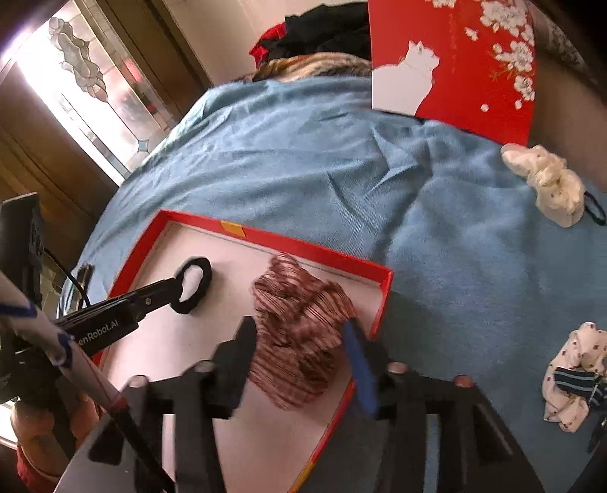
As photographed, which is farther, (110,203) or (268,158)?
(110,203)

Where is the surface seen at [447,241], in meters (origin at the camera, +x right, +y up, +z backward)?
(0.120, 0.016, -0.161)

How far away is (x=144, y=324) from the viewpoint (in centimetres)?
19.6

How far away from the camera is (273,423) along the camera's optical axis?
0.421 ft

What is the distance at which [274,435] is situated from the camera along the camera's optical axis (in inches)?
4.86

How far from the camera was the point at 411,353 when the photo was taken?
13.4 centimetres

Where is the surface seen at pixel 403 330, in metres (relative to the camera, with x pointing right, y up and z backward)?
(0.070, -0.047, -0.143)

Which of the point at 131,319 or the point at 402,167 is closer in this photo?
the point at 131,319

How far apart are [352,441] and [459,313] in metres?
0.11

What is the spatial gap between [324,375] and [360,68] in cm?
47.0

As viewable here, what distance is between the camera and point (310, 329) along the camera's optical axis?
0.13 m

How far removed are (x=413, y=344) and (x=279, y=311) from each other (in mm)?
92

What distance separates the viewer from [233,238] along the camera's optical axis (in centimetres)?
20.9

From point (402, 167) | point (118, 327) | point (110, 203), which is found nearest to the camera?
point (118, 327)

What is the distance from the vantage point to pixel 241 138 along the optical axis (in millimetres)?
329

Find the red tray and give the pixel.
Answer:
(385, 283)

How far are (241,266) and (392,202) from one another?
5.69 inches

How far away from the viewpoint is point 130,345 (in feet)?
0.62
